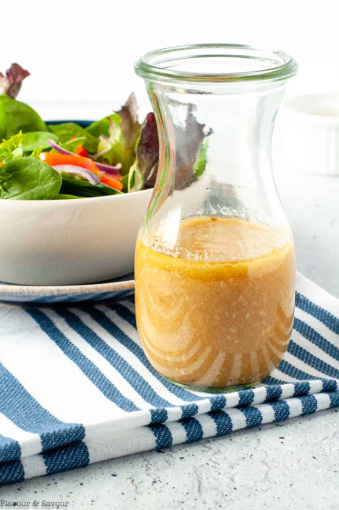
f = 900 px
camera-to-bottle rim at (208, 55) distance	14.9 in.
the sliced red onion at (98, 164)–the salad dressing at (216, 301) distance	7.3 in.
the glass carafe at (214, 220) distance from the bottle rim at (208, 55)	2.7 in.
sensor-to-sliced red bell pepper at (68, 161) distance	19.5 in.
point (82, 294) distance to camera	16.6 in.
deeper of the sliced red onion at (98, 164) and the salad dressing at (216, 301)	The sliced red onion.
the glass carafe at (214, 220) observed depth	15.0 in.
